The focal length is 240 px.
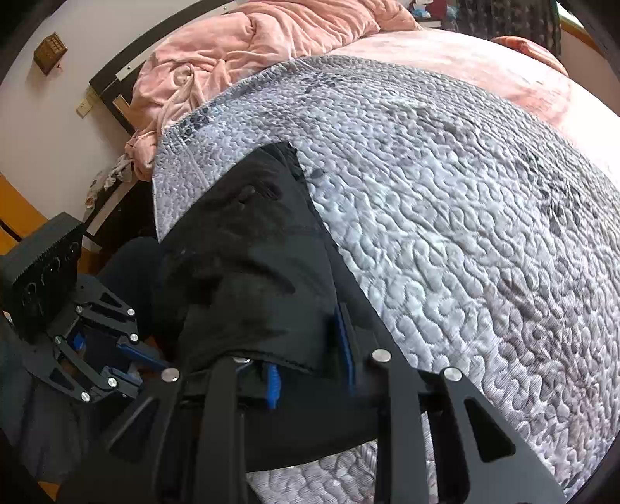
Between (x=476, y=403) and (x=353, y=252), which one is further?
(x=353, y=252)

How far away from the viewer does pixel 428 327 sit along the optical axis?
0.664ft

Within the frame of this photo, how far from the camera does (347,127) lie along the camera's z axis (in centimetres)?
38.5

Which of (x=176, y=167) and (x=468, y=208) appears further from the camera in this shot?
(x=176, y=167)

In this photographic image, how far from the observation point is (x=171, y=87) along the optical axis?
539mm

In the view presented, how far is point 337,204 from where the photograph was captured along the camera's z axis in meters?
0.304

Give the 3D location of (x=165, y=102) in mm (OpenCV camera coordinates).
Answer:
(-487, -504, 559)

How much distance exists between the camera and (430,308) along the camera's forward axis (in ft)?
0.688

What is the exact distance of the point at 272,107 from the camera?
526 mm

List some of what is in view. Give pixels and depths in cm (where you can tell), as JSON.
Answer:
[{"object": "dark headboard", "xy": [112, 78]}, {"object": "pants", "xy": [252, 252]}, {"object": "bedspread", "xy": [465, 232], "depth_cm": 23.0}, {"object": "crumpled pink duvet", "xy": [240, 50]}]

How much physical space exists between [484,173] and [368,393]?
0.332 m

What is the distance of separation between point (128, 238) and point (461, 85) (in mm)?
1620

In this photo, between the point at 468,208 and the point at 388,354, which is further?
the point at 468,208

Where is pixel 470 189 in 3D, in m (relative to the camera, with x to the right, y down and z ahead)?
(0.205, -0.083, 0.250)

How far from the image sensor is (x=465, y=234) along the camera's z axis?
0.229m

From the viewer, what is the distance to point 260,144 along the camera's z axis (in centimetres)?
45.4

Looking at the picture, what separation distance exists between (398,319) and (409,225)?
11.0cm

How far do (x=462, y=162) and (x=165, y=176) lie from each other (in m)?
0.735
